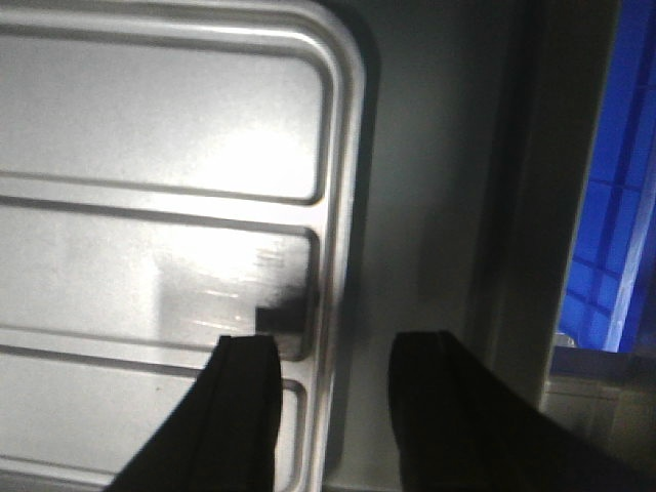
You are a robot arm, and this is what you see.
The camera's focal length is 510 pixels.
From where the picture was taken, the point at (x=356, y=50) is about 5in away.
Between the point at (x=68, y=432) and the point at (x=522, y=150), the distance is 6in.
The distance between the lens and the point at (x=258, y=352) is 4in.
Relative to the camera, the point at (x=403, y=383) sits at a depth of 4in.
Of the point at (x=522, y=150) and the point at (x=68, y=432), the shallower in depth is the point at (x=522, y=150).
